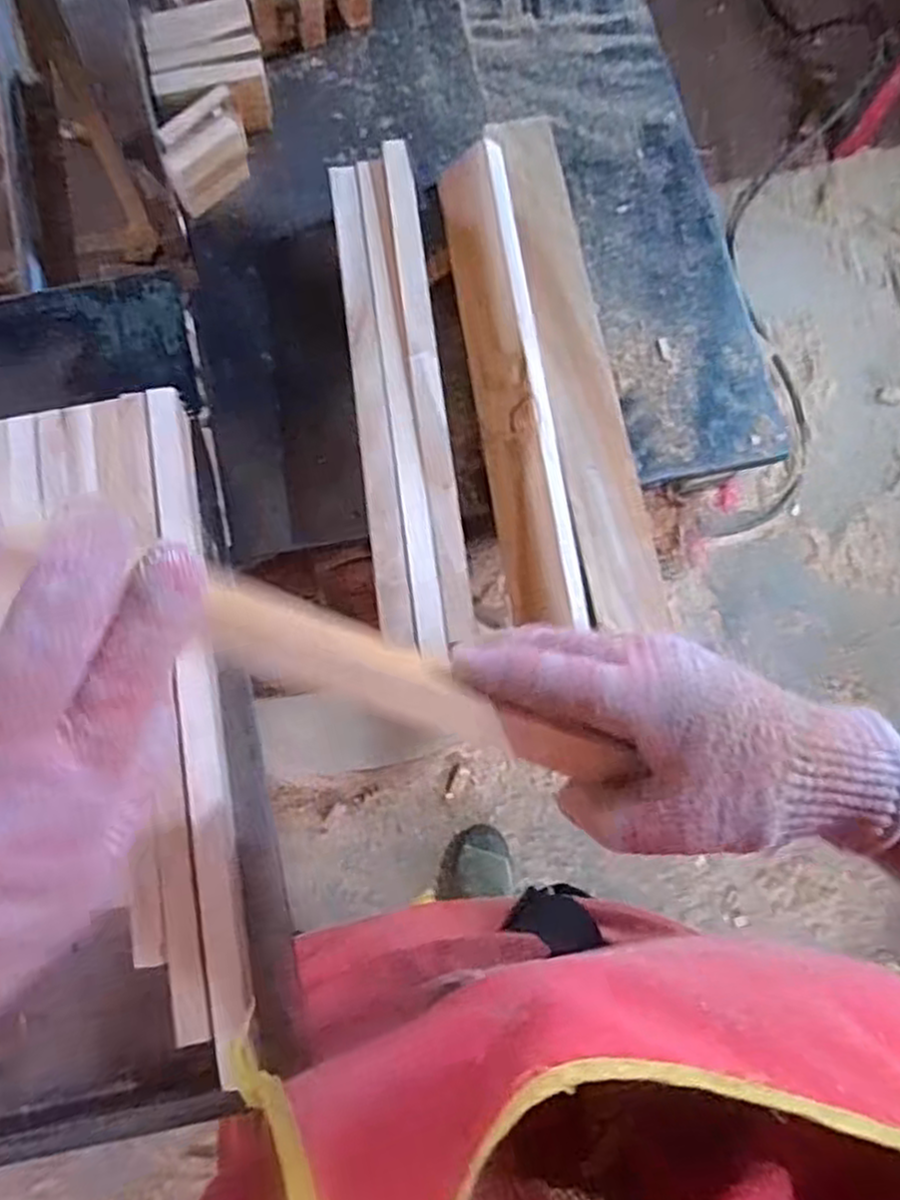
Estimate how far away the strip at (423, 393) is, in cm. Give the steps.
Edge pixels: (393, 140), (452, 645)
True size ≈ 34.7 cm
Size in pixels = √((452 - 393)² + (645 - 140)²) = 508 px
Focal length ≈ 740 px
Distance = focal length × true size / size in pixels = 740 × 34.7 / 508 = 50.5 cm
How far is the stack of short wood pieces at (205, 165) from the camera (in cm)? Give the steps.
Edge pixels: (172, 190), (246, 140)
True size ≈ 6.8 cm
Size in pixels = √((246 - 172)² + (190 - 140)²) = 89 px
Distance = focal length × true size / size in pixels = 740 × 6.8 / 89 = 56.5 cm
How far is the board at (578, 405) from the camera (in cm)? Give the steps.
Edge pixels: (519, 120), (636, 631)
True size ≈ 36.6 cm
Size in pixels = √((636 - 519)² + (631 - 120)²) = 524 px
Distance = focal length × true size / size in pixels = 740 × 36.6 / 524 = 51.7 cm
